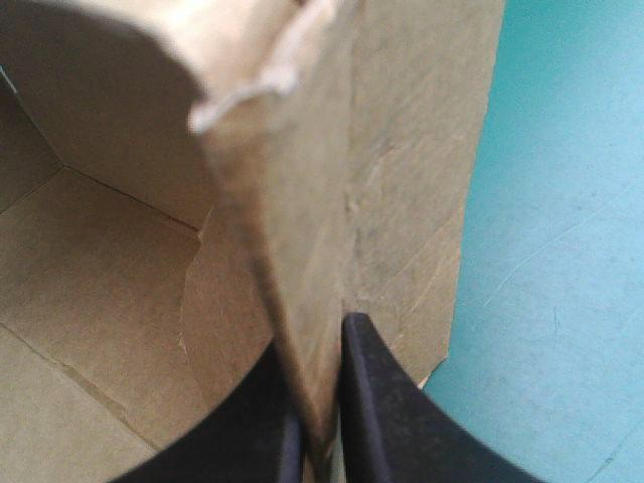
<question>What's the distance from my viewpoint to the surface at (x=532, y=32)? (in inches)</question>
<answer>10.9 inches.</answer>
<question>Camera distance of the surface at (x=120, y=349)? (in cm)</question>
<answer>23.1 centimetres.</answer>
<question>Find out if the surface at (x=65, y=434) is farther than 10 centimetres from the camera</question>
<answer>Yep.</answer>
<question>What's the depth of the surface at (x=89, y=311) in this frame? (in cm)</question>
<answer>23.8 centimetres.</answer>
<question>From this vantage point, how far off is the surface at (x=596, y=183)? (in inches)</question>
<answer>8.9 inches.</answer>
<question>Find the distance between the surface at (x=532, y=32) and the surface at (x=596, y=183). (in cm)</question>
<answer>10.1 centimetres.</answer>
